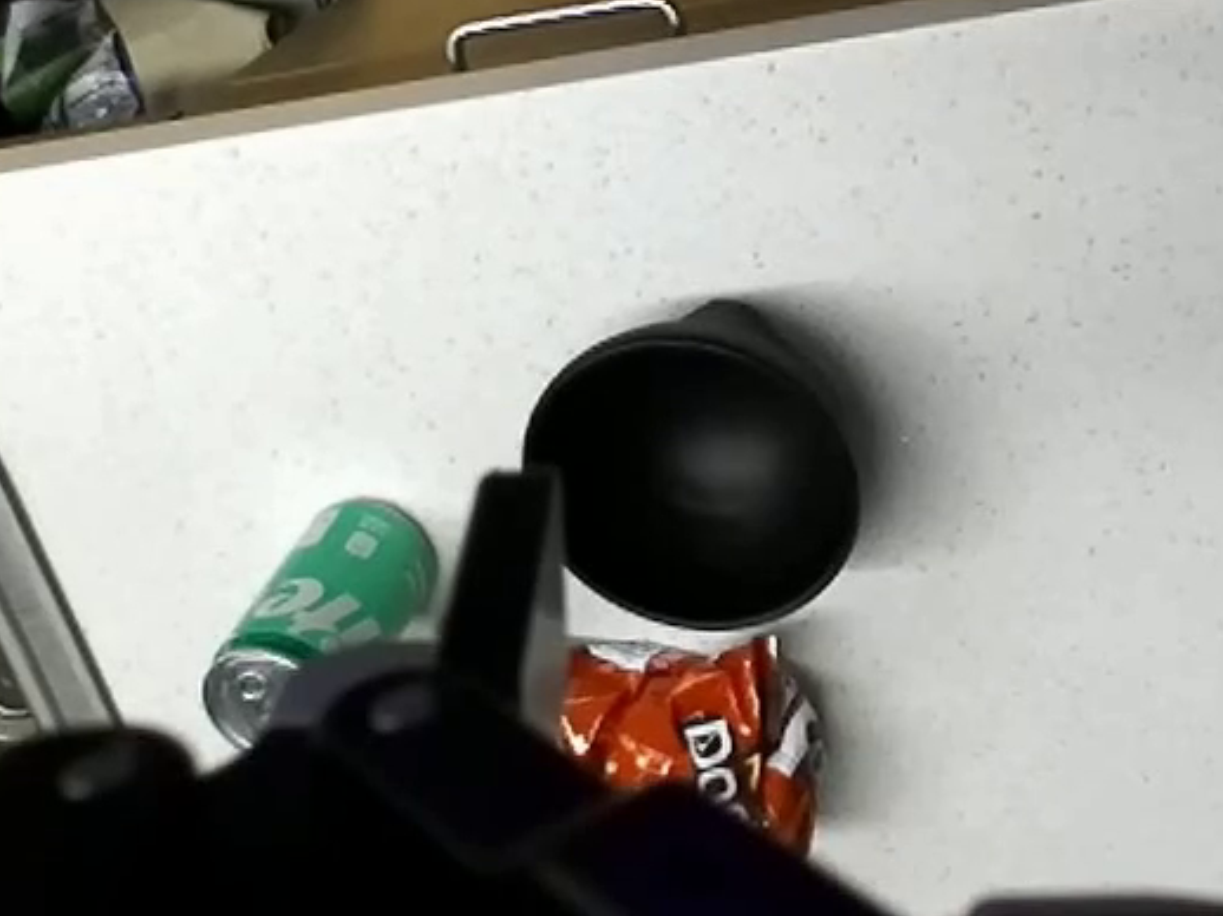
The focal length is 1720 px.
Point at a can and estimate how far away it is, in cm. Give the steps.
Position in the image: (345, 596)
Edge pixels: (212, 719), (411, 520)
Size in pixels = √((411 − 212)² + (719 − 520)²) = 281 px
True size ≈ 11.1 cm
Distance from the camera = focal length × true size / size in pixels = 1720 × 11.1 / 281 = 67.9 cm
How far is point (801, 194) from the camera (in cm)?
61.1
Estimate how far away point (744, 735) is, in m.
0.670
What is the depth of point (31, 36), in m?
1.162
